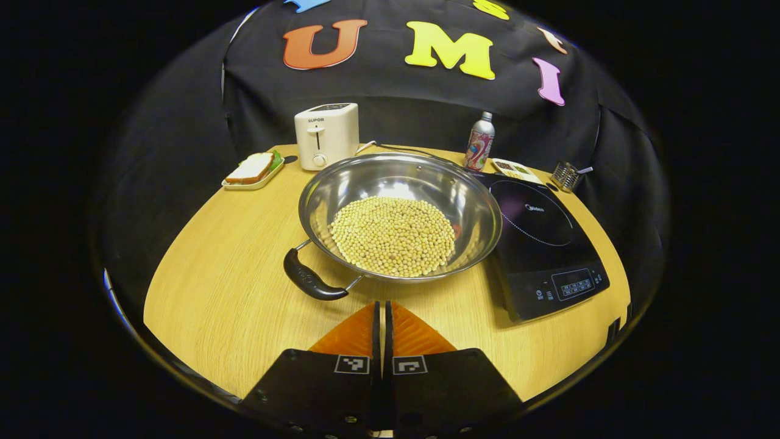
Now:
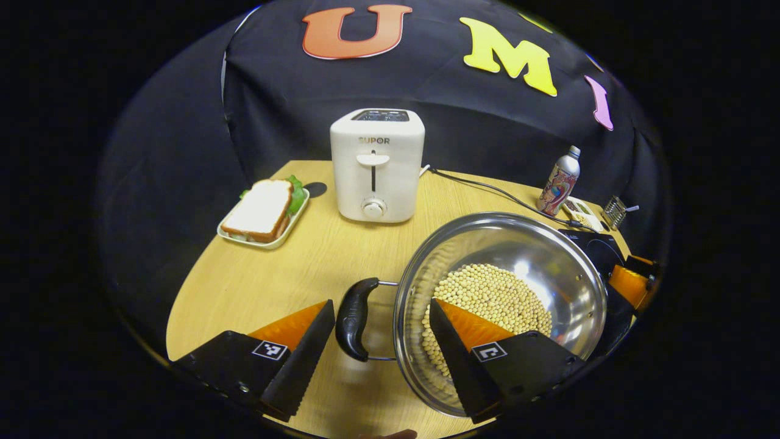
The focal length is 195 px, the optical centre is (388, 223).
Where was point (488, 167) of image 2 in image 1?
[432, 144]
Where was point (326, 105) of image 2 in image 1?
[301, 104]
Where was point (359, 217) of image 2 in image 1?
[312, 167]
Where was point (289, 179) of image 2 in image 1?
[272, 152]
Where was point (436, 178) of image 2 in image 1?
[378, 148]
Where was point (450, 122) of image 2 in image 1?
[395, 110]
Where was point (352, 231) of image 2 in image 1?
[307, 177]
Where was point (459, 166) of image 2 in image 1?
[404, 142]
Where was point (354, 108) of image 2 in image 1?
[319, 104]
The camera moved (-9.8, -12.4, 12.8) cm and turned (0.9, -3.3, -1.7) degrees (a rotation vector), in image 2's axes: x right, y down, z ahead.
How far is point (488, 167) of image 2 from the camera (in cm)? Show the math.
Match in image 1: (432, 144)
Lens distortion: too large to triangulate
Depth ≈ 53.0 cm
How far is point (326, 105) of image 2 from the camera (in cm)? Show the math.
Match in image 1: (301, 104)
Lens distortion: too large to triangulate
Depth ≈ 40.5 cm
